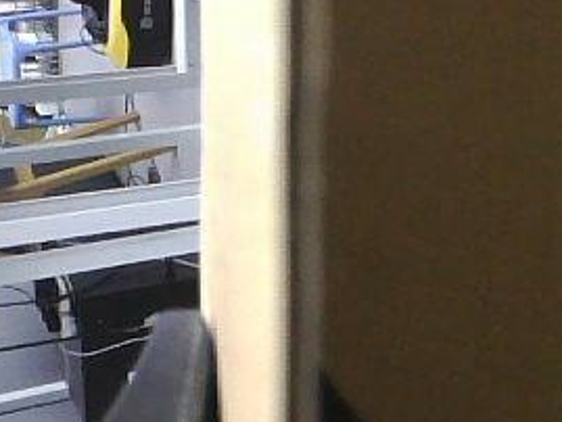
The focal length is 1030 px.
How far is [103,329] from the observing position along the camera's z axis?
2.307m

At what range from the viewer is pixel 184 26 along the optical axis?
120.41 inches

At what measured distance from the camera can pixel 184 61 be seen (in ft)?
10.209

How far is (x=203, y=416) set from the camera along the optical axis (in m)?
0.096

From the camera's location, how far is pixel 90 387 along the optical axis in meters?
2.325

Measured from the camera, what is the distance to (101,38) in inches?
143.64

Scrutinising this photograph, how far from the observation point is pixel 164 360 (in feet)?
0.342

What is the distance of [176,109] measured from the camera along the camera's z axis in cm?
336.7
